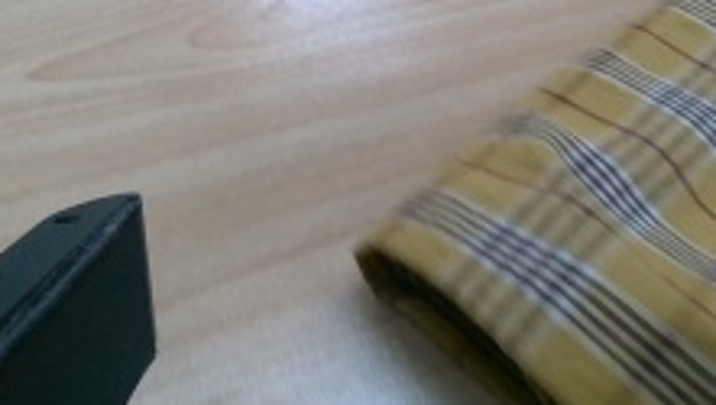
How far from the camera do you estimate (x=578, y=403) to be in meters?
0.107

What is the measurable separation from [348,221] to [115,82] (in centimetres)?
7.0

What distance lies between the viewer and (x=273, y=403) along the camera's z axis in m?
0.130

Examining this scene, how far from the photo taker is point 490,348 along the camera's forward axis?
0.430 feet

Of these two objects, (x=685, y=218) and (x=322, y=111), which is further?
(x=322, y=111)

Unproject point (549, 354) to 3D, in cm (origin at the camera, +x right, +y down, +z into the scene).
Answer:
(3.0, 2.4, 11.0)

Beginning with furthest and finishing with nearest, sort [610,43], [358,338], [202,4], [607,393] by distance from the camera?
[202,4] → [610,43] → [358,338] → [607,393]

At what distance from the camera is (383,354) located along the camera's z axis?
0.135 meters

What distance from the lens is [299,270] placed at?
5.69 inches

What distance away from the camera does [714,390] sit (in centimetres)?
9.3

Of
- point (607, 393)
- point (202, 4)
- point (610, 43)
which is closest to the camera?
point (607, 393)

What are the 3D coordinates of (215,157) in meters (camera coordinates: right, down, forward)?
(-0.032, -0.010, 0.160)

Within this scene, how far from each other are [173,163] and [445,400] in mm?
79

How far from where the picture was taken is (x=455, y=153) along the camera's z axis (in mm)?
160

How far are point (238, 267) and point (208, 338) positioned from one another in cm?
1.6

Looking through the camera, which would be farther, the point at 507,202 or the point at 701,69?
the point at 701,69

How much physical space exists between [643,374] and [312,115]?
0.094 m

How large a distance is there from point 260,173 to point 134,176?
28mm

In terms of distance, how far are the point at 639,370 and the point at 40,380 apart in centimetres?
8.5

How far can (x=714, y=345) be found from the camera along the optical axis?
96mm

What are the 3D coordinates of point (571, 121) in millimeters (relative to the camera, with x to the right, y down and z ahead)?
(43, -16, 139)

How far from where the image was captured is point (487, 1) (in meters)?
0.189

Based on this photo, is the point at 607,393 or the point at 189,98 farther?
the point at 189,98
